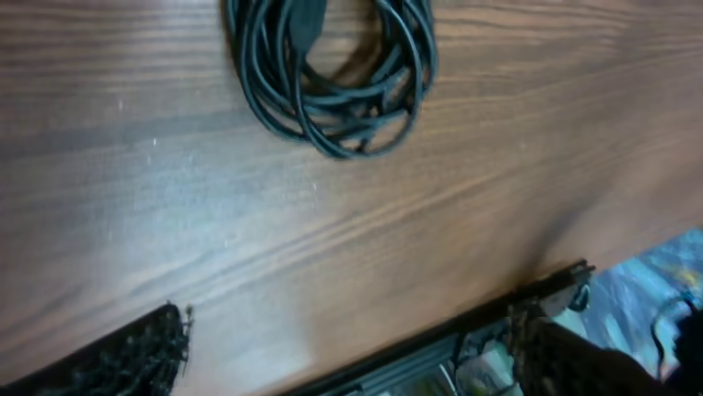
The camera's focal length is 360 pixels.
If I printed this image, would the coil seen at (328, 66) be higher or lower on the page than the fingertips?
higher
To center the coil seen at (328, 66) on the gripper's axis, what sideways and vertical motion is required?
left 1.3 centimeters, then up 5.1 centimeters
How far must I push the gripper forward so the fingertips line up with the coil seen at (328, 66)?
around 13.9 centimeters
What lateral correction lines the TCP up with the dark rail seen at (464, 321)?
right 13.5 centimeters
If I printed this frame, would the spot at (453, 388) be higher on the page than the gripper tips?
no
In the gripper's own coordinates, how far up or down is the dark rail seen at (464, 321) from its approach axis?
down 25.2 centimeters
